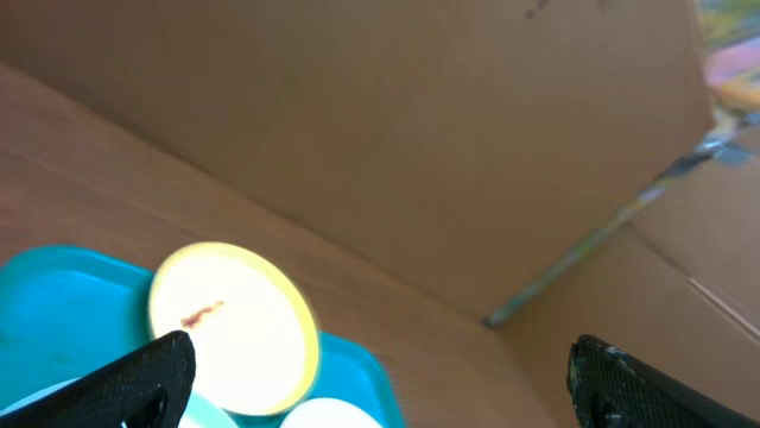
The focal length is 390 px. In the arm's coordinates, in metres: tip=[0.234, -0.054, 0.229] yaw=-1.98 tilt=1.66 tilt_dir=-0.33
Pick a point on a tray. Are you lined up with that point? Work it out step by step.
Tray: at (73, 290)
Going straight down, the gripper lands: below the picture
Gap right in the picture: about -0.116 m
Gap up in the picture: about 0.190 m
Picture right, in the arm's axes = (cos(yaw), sin(yaw)) = (cos(-1.98), sin(-1.98)) = (-0.398, -0.917)
Picture up, in the arm's axes = (-sin(yaw), cos(yaw)) = (0.917, -0.398)
Move = gap right * picture right + gap up * picture up = -0.116 * (-0.398, -0.917) + 0.190 * (0.917, -0.398) = (0.220, 0.031) m
Goal = tip + move = (0.234, -0.054) + (0.220, 0.031) = (0.454, -0.023) m
Length of the move = sqrt(0.220^2 + 0.031^2) = 0.222 m
Lined up (within 0.02 m)? 0.222 >= 0.02, so no
